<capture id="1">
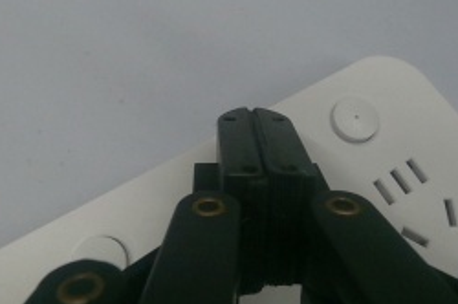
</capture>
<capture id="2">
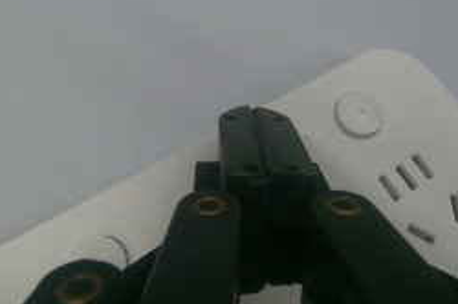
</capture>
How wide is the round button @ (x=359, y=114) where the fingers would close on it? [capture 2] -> 14 mm
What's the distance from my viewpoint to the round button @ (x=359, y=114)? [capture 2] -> 119 mm
